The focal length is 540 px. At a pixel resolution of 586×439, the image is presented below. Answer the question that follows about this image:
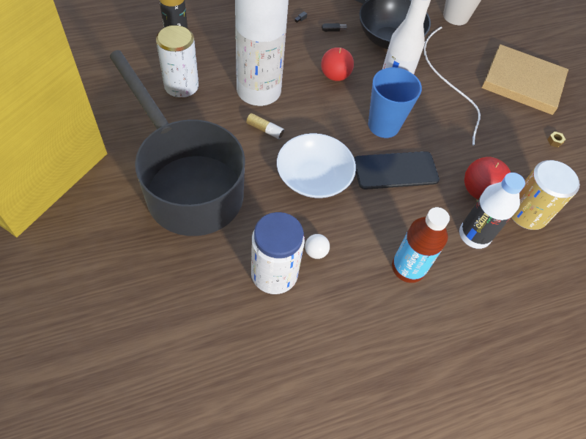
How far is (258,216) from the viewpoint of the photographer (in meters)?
0.91

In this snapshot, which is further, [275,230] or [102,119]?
[102,119]

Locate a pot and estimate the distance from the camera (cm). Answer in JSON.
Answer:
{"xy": [186, 167], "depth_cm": 94.9}

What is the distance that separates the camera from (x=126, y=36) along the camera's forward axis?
3.653 ft

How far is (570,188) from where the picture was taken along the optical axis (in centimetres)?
85.6

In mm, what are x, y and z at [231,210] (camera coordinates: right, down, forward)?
(-100, -15, 873)

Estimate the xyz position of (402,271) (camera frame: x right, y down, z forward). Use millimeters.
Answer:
(173, 81, 851)

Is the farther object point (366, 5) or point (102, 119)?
point (366, 5)

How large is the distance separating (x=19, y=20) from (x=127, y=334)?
1.452 feet

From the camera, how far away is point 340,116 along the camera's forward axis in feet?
3.43

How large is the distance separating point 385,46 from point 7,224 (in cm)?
78.1

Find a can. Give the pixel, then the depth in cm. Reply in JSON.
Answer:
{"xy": [178, 61], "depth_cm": 95.5}

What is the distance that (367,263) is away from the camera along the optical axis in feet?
2.90

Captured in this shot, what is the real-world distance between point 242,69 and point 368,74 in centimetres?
28.0

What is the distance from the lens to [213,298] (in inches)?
32.71

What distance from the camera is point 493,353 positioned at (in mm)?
820

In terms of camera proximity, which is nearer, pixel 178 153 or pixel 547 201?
pixel 547 201

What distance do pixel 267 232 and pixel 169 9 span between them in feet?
1.83

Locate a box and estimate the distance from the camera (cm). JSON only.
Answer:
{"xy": [526, 79], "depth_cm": 110.7}

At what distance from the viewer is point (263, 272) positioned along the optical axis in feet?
2.57
